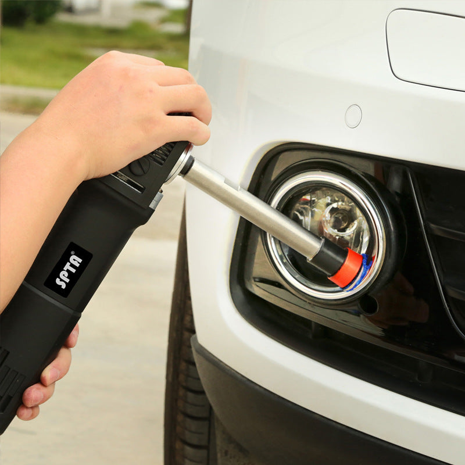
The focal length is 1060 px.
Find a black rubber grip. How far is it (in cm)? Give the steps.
Pixel: (329, 257)
Endpoints: (321, 271), (337, 244)
Size in pixels = sqrt((337 - 321)**2 + (271 - 244)**2) = 31 px
Physical size ~ 2.8 cm
Depth = focal length * physical size / size in pixels = 1060 * 2.8 / 31 = 95.7 cm
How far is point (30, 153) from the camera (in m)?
0.817
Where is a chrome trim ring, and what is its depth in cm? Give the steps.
Pixel: (361, 206)
Endpoints: (324, 171), (331, 300)
Size in pixels = sqrt((331 - 324)**2 + (300 - 171)**2) = 129 px
Physical size ~ 11.9 cm
Depth = focal length * physical size / size in pixels = 1060 * 11.9 / 129 = 97.8 cm
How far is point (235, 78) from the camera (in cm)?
102.6
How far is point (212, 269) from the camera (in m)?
1.063
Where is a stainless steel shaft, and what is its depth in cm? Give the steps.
Pixel: (253, 210)
Endpoints: (189, 169), (317, 250)
Size in pixels = sqrt((317 - 189)**2 + (250 - 169)**2) = 151 px
Physical size ~ 13.3 cm
Depth = focal length * physical size / size in pixels = 1060 * 13.3 / 151 = 93.4 cm
